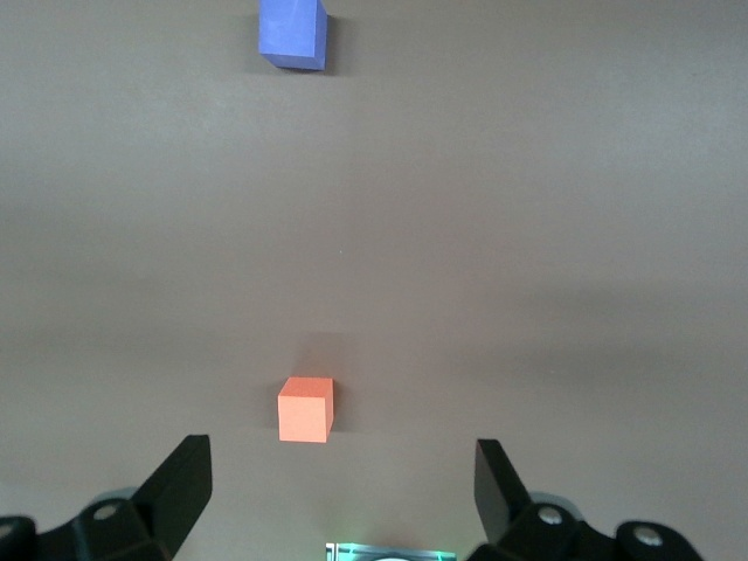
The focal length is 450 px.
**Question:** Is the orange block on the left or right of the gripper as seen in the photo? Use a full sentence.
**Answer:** The orange block is positioned to the gripper's left.

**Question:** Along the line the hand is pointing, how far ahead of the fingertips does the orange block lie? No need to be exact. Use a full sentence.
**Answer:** For the fingertips to be even with the orange block, the arm must advance 15 in.

